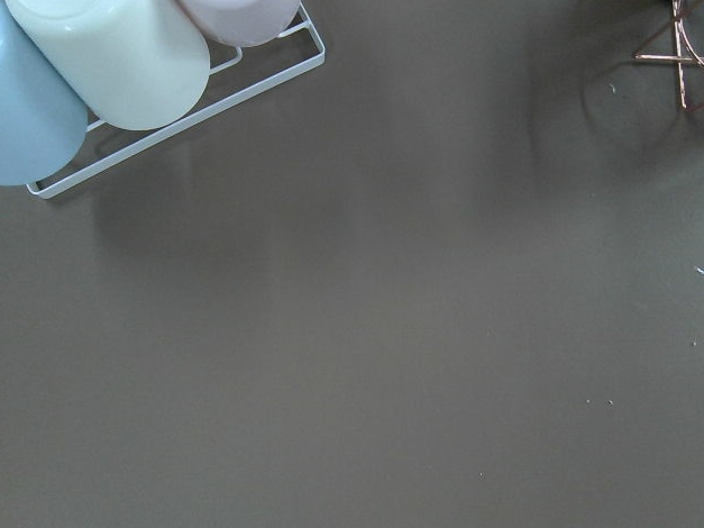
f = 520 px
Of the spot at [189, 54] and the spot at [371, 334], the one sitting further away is the spot at [371, 334].
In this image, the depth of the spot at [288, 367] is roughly 371 mm.
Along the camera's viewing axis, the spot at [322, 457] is 367 mm out.
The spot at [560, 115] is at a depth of 404 mm.
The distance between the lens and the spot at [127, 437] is 358 mm.
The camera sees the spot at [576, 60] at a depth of 409 mm.
